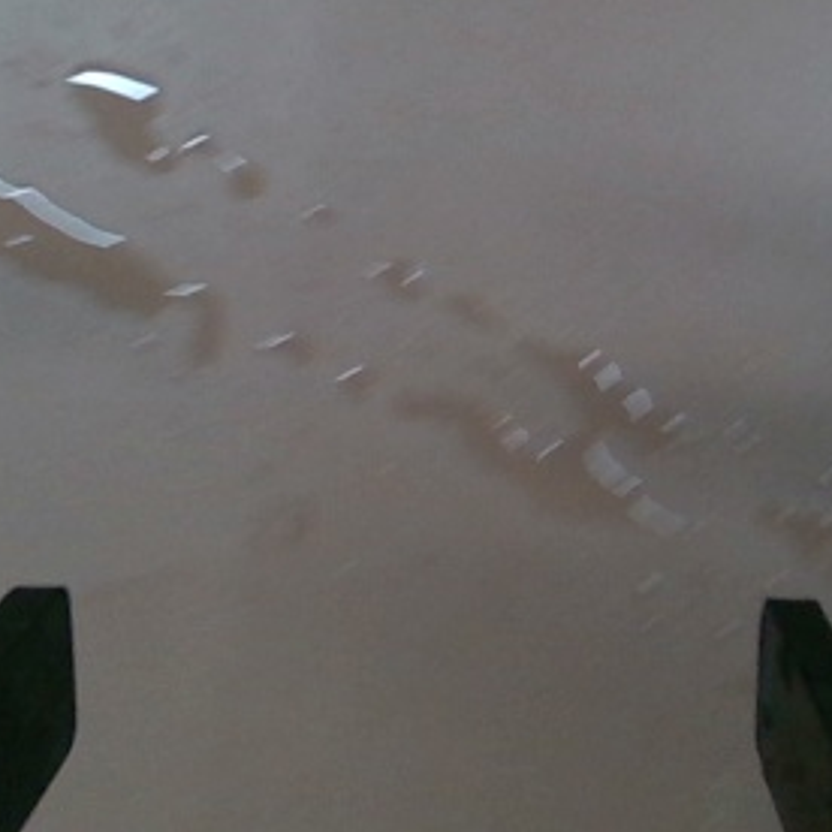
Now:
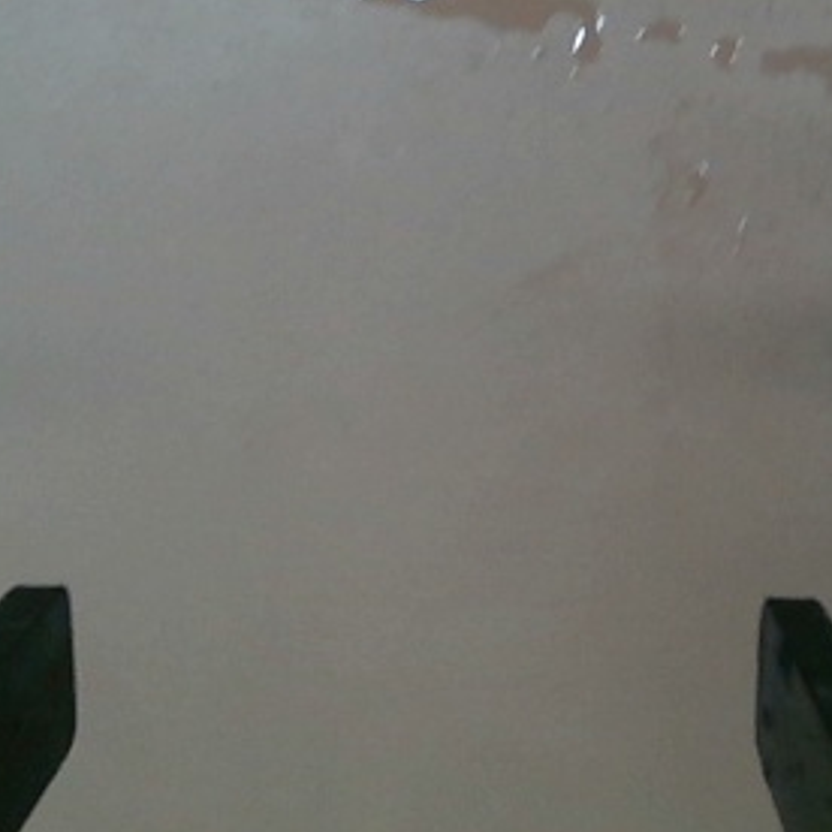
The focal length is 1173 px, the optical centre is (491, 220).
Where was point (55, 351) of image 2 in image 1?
out of view
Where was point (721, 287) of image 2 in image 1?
[309, 640]
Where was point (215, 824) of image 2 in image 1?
out of view
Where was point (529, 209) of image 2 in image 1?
[104, 514]
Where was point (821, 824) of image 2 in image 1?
on the gripper
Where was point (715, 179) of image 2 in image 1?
[322, 519]
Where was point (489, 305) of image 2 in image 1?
hidden
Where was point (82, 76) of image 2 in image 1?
out of view
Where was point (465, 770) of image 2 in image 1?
out of view
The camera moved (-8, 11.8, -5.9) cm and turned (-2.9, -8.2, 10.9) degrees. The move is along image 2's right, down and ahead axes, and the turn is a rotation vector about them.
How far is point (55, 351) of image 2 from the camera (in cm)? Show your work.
In image 1: out of view, so can't triangulate
Depth ≈ 57.4 cm
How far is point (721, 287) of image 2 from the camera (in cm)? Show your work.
In image 1: (309, 640)
Lens distortion: small
Corrected for the turn = (309, 640) rotated by (2.9, 8.2, -10.9) degrees = (554, 582)
Shift in y = 582 - 287 = 295 px
Pixels from centre = 582 - 220 = 362 px
Depth = (focal length * move down - pixels from centre * move ahead) / shift = (1173 * 11.8 - 362 * (-5.9)) / 295 = (13841.4 - (-2135.8)) / 295 = 15977.2 / 295 = 54.2 cm
